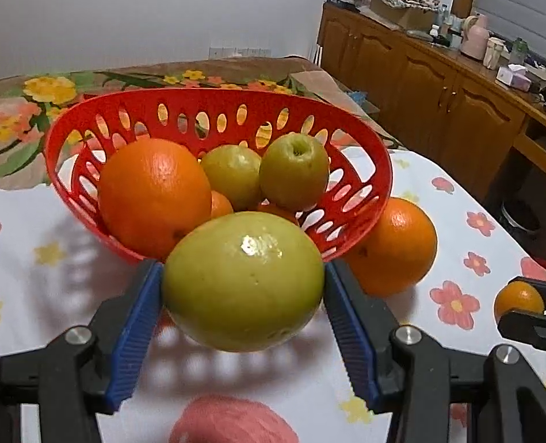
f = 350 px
| distance from camera to the spot at pixel (172, 275) (inches) | 4.2 |
| the spot at pixel (246, 408)-the spot at pixel (522, 130) closer to camera | spot at pixel (246, 408) |
| depth to the spot at pixel (48, 251) (inches) | 9.9 |
| the spot at pixel (297, 22) camera range (inches) | 81.6 |
| camera-to-spot at pixel (361, 64) distance (inches) | 73.9 |
| the spot at pixel (132, 428) distance to camera (inches) | 6.8 |
